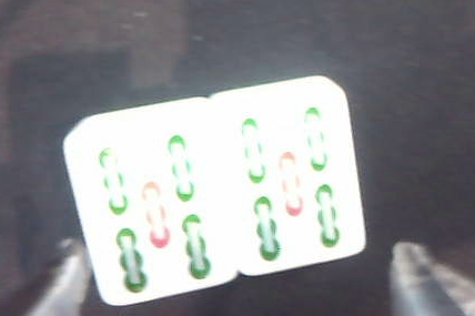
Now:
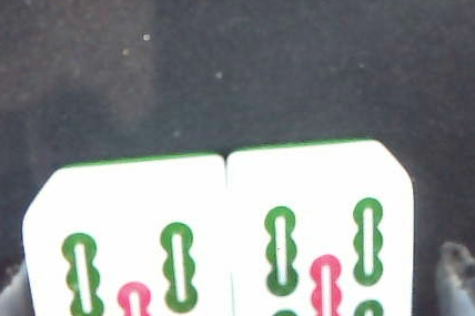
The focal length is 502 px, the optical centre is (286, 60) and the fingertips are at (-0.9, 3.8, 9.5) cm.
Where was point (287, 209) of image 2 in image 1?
[255, 120]
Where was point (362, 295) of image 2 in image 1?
[315, 180]
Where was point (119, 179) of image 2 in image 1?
[132, 114]
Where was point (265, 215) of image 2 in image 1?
[241, 126]
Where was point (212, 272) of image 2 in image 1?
[205, 169]
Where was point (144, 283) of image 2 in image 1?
[158, 181]
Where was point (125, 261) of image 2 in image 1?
[143, 166]
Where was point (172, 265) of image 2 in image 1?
[176, 167]
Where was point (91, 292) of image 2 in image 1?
[121, 191]
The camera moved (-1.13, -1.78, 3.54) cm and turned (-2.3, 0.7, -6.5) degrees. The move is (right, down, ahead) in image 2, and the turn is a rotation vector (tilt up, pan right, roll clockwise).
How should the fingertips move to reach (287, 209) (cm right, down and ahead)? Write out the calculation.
In image 1: (255, 120)
Lens distortion: small
With the camera's turn undone = (255, 120) rotated by (2.3, -0.7, 6.5) degrees = (244, 96)
Disparity in y = 96 - 209 = -113 px
Pixels from centre = 96 - 60 = 36 px
Depth = (focal length × move down - pixels from centre × move ahead) / disparity = (502 × (-1.78) - 36 × 3.54) / (-113) = (-893.56 - 127.44) / (-113) = -1021 / (-113) = 9.0 cm
Right of the camera = (x - centre x) × depth / focal length = (287 - 286) × 9.0 / 502 = 0.0 cm
Down from the camera = (y - centre y) × depth / focal length = (209 - 60) × 9.0 / 502 = 2.7 cm
Offset = (right, down, depth) - fingertips = (0.0, 2.7, 9.0) - (-0.9, 3.8, 9.5) = (0.9, -1.1, -0.5) cm
If I closed now, would that point be between the fingertips? maybe
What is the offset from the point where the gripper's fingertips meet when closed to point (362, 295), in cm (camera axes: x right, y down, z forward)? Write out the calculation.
In image 1: (315, 180)
Lens distortion: small
With the camera's turn undone = (315, 180) rotated by (2.3, -0.7, 6.5) degrees = (296, 161)
Disparity in y = 161 - 295 = -134 px
Pixels from centre = 161 - 60 = 101 px
Depth = (focal length × move down - pixels from centre × move ahead) / disparity = (502 × (-1.78) - 101 × 3.54) / (-134) = (-893.56 - 357.54) / (-134) = -1251.1 / (-134) = 9.3 cm
Right of the camera = (x - centre x) × depth / focal length = (362 - 286) × 9.3 / 502 = 1.4 cm
Down from the camera = (y - centre y) × depth / focal length = (295 - 60) × 9.3 / 502 = 4.4 cm
Offset = (right, down, depth) - fingertips = (1.4, 4.4, 9.3) - (-0.9, 3.8, 9.5) = (2.3, 0.6, -0.2) cm
If I closed now, would that point be between the fingertips? maybe
